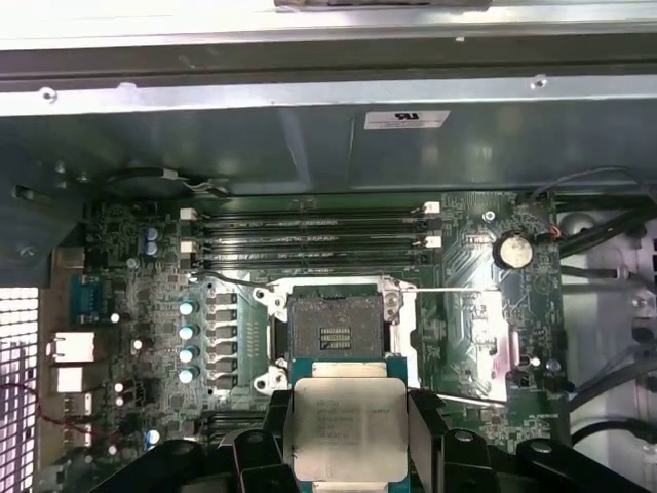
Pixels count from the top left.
Operator: Along the viewing direction, how far away is the cpu cover at column 462, row 345?
Robot: 0.253 m
Operator: Estimate the depth separation of the spot at column 477, row 240 relative to the spot at column 315, row 476.
Robot: 0.107 m
Operator: Distance from camera: which is greater, the spot at column 579, row 463 or the spot at column 527, row 160?
Robot: The spot at column 527, row 160
Operator: camera to the spot at column 592, row 237 distance pls
Robot: 0.263 m
Operator: What's the depth of the spot at column 257, row 263 in this frame?
Robot: 0.258 m
